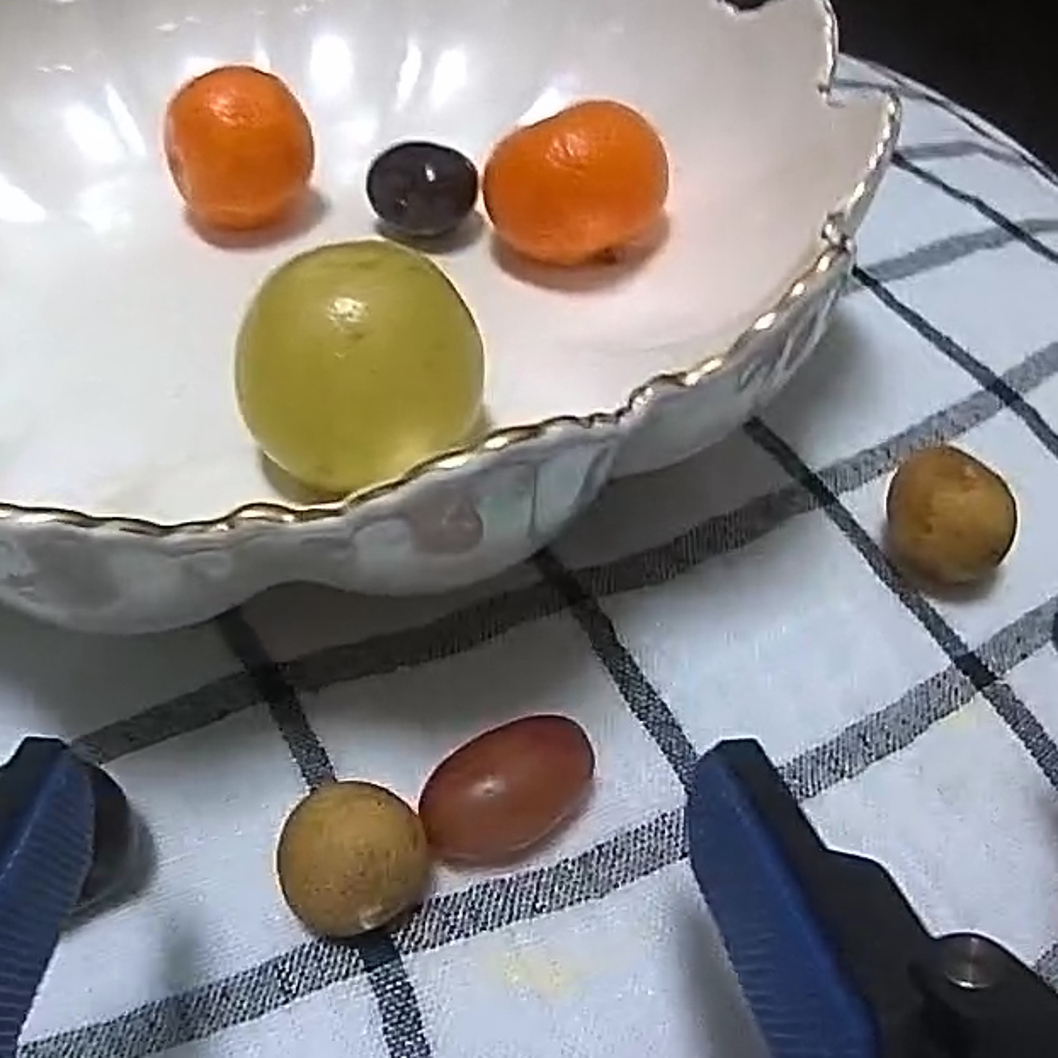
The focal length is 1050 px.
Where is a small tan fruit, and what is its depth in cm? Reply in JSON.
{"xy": [351, 858], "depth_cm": 14.0}
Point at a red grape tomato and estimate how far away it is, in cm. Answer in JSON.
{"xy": [504, 784], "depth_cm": 15.2}
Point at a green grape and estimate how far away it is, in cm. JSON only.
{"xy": [361, 364], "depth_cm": 18.3}
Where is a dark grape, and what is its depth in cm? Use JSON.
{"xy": [420, 189], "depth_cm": 25.7}
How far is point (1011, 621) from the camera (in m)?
0.174
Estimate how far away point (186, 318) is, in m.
0.258
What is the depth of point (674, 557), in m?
0.197
